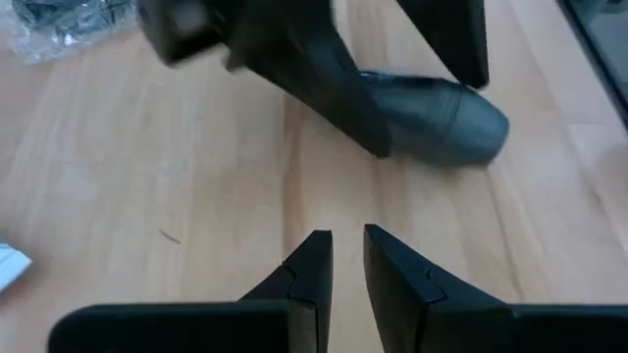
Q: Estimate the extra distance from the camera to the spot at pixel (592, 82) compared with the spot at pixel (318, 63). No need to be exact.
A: 5 inches.
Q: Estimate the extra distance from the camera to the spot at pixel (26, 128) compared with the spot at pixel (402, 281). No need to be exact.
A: 4 inches.
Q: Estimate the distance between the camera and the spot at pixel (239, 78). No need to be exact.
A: 8 inches.
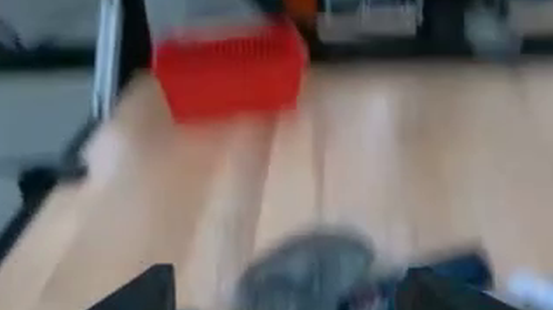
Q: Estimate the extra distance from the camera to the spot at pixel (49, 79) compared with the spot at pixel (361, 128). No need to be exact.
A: 6 inches.
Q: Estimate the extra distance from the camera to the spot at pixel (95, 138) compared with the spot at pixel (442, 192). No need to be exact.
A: 4 inches.
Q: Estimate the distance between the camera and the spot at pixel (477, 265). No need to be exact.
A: 13 inches.
